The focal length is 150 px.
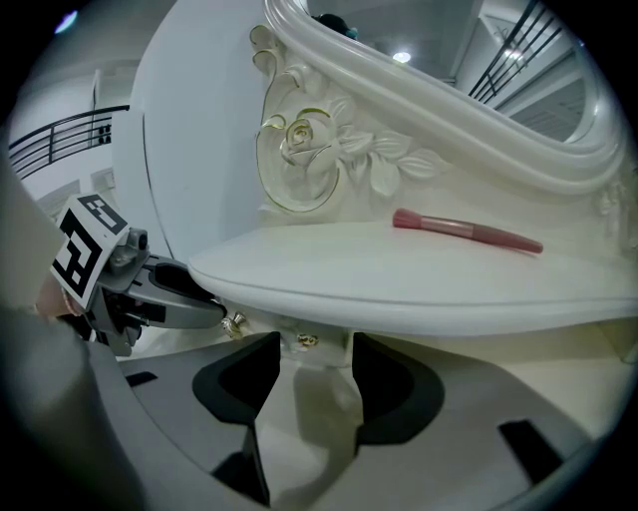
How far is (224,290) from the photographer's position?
78mm

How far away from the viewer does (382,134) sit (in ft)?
0.357

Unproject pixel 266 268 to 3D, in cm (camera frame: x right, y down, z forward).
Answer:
(-3.3, 0.7, 9.5)

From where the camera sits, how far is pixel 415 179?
0.368 feet

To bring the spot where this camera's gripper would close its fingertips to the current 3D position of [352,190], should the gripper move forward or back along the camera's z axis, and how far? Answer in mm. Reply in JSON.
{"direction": "forward", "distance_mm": 39}

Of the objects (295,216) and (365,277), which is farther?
(295,216)

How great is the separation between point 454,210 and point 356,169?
0.328 feet

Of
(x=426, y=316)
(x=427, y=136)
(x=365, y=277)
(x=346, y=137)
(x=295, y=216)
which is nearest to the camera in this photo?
(x=426, y=316)

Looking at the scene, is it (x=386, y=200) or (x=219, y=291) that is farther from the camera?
(x=386, y=200)

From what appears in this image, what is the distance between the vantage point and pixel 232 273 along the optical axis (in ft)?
0.278

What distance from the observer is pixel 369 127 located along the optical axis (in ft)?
0.364

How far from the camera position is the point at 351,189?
0.477 feet

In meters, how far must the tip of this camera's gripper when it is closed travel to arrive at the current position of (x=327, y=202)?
0.128

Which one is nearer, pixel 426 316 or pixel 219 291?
pixel 426 316

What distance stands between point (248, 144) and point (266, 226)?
0.554 feet

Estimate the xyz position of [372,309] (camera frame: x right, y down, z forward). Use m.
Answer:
(0.018, 0.017, 0.047)

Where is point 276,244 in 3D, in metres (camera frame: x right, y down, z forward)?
(-0.033, -0.012, 0.117)

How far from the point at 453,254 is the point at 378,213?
0.089 metres

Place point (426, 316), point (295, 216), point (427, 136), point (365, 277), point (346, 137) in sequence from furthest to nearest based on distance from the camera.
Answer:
1. point (295, 216)
2. point (346, 137)
3. point (427, 136)
4. point (365, 277)
5. point (426, 316)

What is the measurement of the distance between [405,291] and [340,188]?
0.432 feet

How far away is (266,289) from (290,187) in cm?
15.7

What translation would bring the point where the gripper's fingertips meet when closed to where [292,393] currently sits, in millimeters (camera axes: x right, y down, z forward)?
(-17, 80, 11)

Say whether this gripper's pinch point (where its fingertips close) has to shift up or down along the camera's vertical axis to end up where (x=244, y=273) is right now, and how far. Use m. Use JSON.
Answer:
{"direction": "up", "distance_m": 0.043}

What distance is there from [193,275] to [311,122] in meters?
0.177

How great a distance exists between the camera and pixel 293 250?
0.103 meters

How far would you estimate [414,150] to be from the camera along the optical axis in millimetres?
102

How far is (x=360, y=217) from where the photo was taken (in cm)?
15.5
